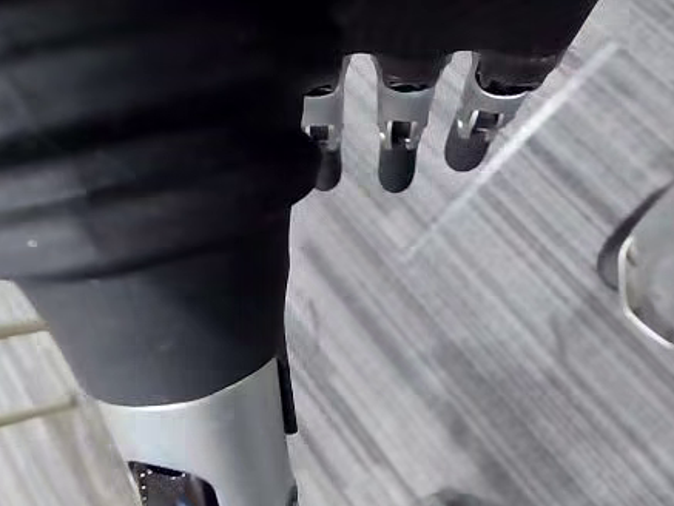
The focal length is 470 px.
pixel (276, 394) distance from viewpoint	73 mm.
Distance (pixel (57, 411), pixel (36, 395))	95 mm.
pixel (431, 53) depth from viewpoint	89 mm.
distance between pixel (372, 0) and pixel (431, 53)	21 mm.
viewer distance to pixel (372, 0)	72 mm.
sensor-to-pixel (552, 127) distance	546 mm.
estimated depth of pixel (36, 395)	1105 mm.
